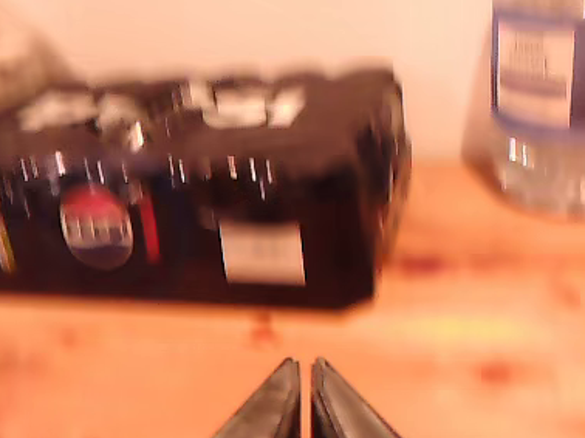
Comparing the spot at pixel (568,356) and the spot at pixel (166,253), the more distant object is the spot at pixel (166,253).
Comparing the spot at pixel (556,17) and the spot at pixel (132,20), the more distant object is the spot at pixel (132,20).
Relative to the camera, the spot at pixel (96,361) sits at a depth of 49.2cm.
